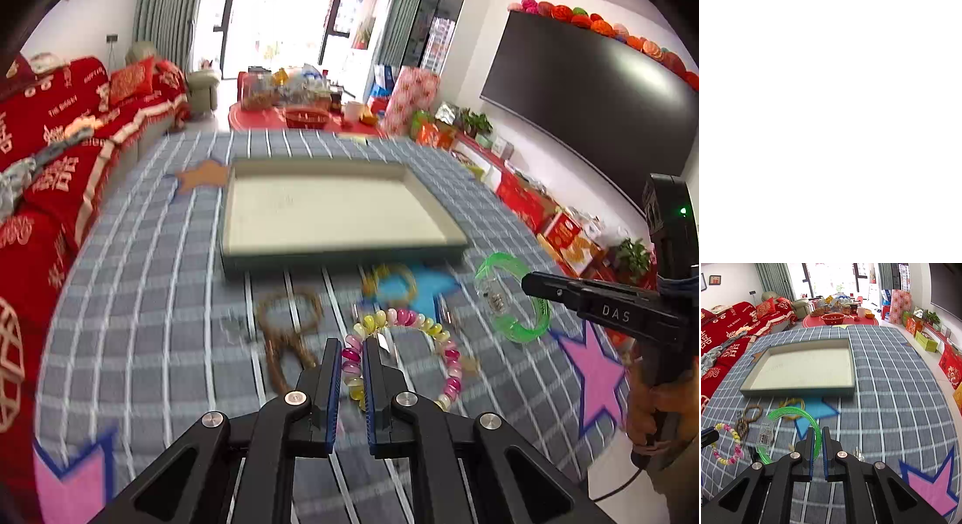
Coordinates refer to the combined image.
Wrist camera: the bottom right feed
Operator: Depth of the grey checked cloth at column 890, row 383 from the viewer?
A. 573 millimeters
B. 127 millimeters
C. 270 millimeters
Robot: C
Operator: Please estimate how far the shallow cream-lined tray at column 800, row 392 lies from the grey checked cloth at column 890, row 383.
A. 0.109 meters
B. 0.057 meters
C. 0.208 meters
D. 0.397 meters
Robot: C
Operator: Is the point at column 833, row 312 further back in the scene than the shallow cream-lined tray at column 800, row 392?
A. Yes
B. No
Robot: A
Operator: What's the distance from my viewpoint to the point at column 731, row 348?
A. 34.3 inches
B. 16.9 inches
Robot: A
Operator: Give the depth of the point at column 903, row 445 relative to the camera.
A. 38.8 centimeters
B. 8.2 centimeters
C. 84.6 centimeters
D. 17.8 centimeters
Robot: D
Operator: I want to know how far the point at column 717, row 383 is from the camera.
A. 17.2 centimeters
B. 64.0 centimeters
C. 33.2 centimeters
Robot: B
